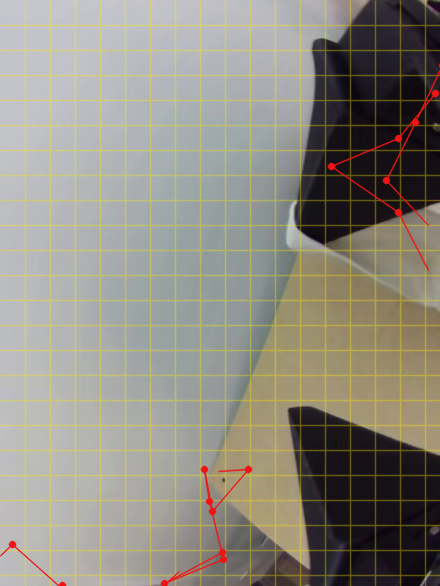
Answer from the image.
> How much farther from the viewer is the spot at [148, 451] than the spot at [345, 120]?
~24.1 centimeters
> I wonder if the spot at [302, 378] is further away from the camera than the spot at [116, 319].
yep
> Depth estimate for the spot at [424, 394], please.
~19.8 centimeters
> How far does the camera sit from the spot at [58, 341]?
~21.6 centimeters
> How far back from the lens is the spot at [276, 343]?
~34.3 centimeters
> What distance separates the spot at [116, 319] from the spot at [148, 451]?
~16.8 centimeters
